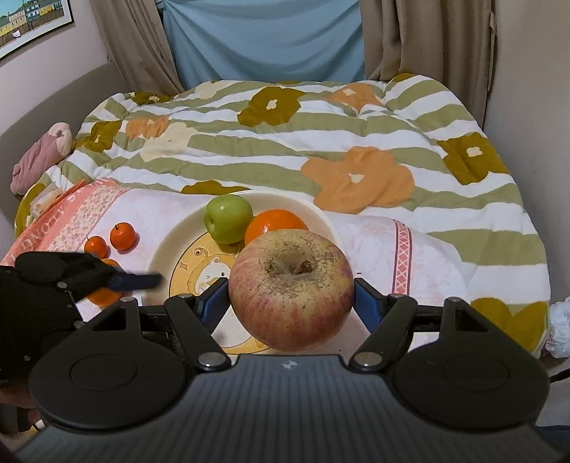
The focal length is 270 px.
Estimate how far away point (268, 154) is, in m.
0.745
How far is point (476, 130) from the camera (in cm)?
66.9
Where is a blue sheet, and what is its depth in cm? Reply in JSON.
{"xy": [266, 41], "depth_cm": 121.8}
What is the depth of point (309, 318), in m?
0.106
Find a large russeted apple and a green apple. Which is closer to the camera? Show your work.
Large russeted apple: pixel (291, 283), depth ≈ 11.4 cm
Green apple: pixel (228, 216), depth ≈ 26.4 cm
Compare the depths: 11.4 < 26.4
Closer to the camera: large russeted apple
